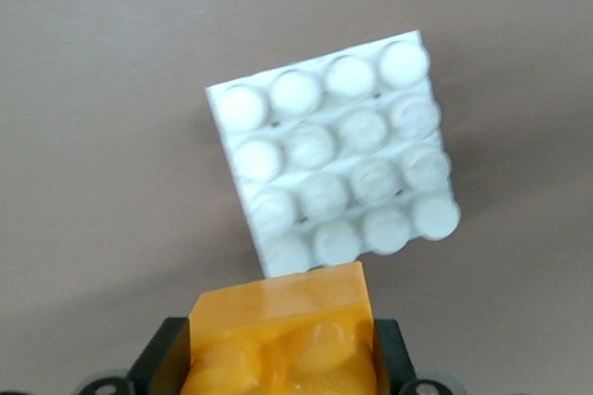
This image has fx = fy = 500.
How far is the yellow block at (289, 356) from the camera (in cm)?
14.6
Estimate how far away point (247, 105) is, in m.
0.279
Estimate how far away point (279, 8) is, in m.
0.287
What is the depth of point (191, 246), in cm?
31.4
